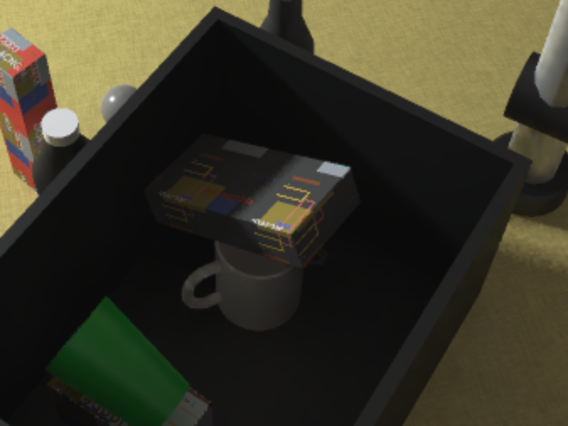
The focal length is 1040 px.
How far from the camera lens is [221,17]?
890mm

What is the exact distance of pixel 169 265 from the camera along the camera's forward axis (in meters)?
1.005

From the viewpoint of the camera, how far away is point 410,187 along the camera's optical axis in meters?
0.919

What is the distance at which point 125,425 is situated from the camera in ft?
2.749

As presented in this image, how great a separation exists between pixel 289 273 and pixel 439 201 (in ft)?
0.474

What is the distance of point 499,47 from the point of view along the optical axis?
117.5cm

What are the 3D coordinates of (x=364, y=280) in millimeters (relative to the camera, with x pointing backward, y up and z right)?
(-1006, -63, 77)

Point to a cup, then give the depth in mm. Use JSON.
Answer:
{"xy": [120, 369], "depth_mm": 786}

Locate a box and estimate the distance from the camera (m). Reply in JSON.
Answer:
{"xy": [255, 197], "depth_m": 0.865}

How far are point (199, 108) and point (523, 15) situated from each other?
1.487ft

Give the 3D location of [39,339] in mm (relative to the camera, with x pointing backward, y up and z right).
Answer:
(-890, -108, -209)

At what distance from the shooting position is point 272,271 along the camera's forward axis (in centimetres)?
100.2

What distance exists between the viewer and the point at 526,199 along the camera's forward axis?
1028 millimetres

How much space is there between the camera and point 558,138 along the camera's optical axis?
0.955 m
